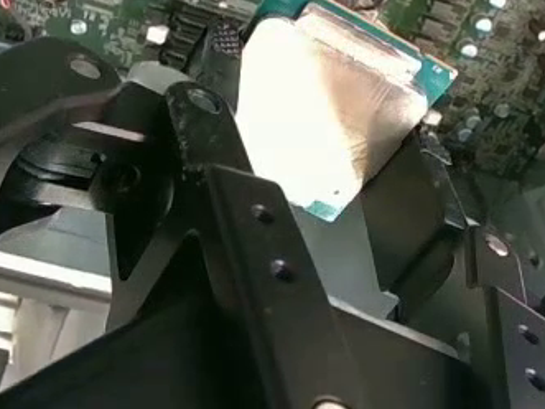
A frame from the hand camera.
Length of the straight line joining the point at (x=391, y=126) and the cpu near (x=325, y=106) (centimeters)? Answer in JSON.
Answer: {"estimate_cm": 1.6}
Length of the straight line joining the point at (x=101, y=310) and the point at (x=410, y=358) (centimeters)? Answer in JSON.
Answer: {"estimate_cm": 17.1}
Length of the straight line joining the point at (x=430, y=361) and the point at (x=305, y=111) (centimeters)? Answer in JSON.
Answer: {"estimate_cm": 7.0}
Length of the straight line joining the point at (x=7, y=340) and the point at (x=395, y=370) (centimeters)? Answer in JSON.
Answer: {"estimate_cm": 45.7}
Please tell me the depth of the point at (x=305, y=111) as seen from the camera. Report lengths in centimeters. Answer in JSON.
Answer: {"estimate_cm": 14.3}
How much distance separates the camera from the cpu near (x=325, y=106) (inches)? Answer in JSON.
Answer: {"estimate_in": 5.6}
